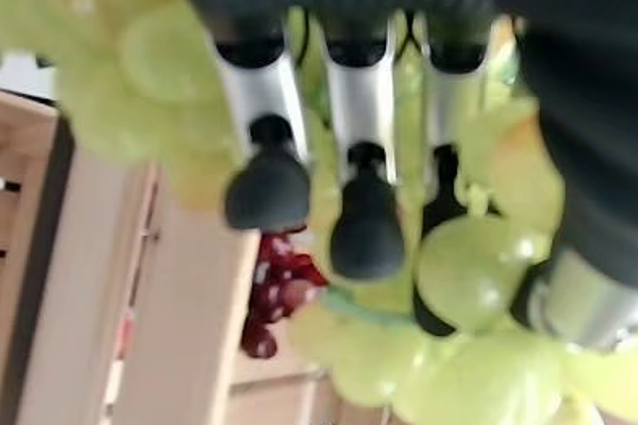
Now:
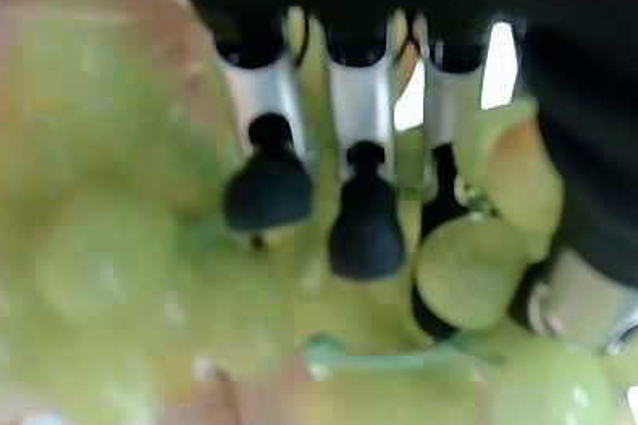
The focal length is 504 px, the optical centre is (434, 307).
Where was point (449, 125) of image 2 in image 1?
moved
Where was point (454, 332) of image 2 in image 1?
on the gripper
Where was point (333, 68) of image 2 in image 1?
on the gripper
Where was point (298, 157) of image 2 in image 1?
on the gripper
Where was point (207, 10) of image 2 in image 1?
on the gripper
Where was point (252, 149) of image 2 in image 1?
on the gripper
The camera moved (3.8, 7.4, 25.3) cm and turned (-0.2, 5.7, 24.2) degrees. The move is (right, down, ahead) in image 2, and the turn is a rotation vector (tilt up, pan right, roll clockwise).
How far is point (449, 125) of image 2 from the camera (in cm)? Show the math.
Match in image 1: it moved, so can't triangulate
Depth by eye: about 11.8 cm
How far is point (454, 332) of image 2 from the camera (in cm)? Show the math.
Match in image 1: it moves with the camera, so can't triangulate
Depth by eye: about 11.8 cm
